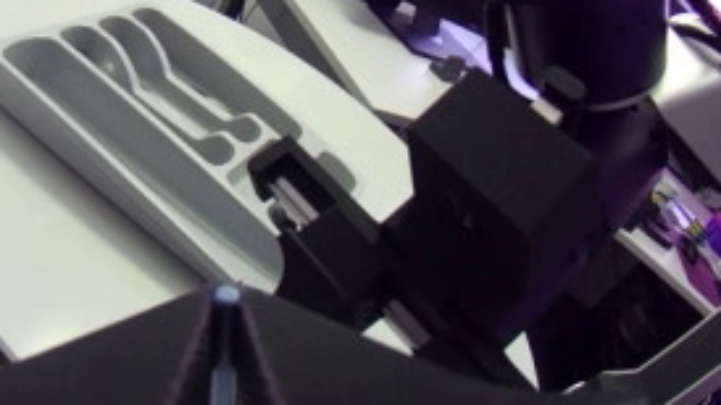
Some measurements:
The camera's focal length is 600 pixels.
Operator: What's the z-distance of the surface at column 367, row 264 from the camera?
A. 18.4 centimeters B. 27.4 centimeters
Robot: A
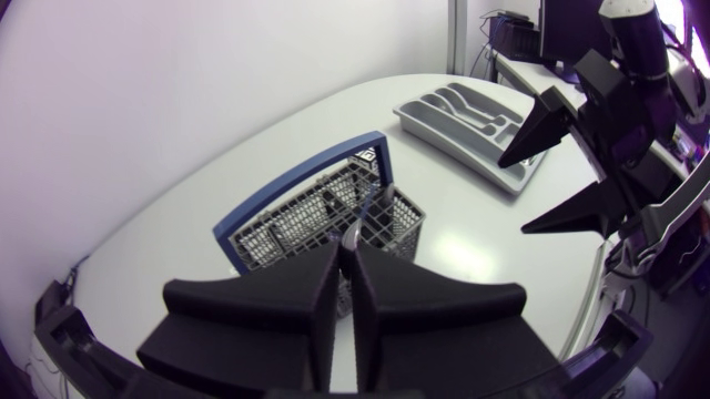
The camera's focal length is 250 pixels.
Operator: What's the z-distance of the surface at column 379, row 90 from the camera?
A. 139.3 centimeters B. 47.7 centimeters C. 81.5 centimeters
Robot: C
